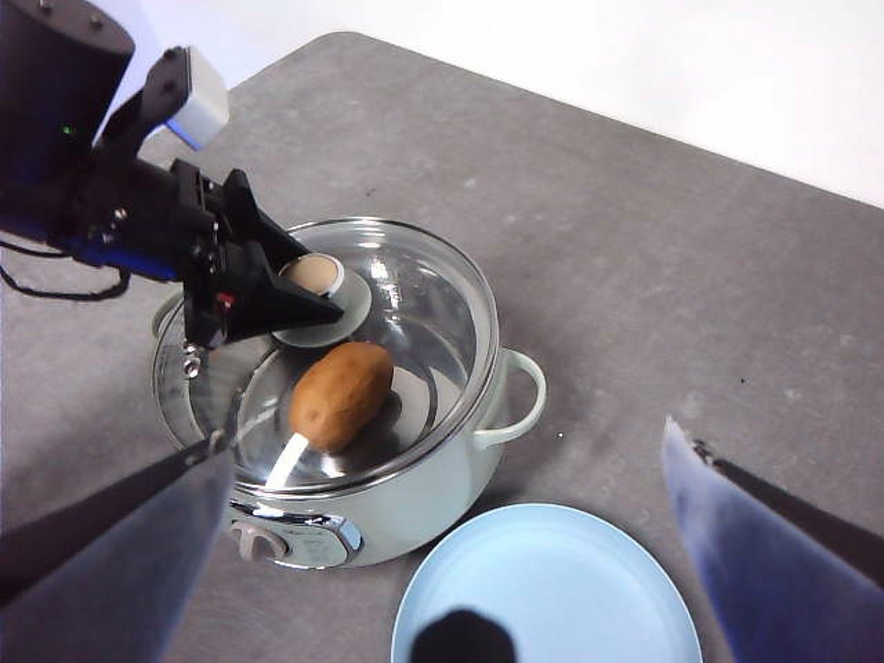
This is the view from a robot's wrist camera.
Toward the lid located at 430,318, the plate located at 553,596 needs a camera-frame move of 9 cm left, 20 cm up and 6 cm forward.
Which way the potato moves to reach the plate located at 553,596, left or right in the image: right.
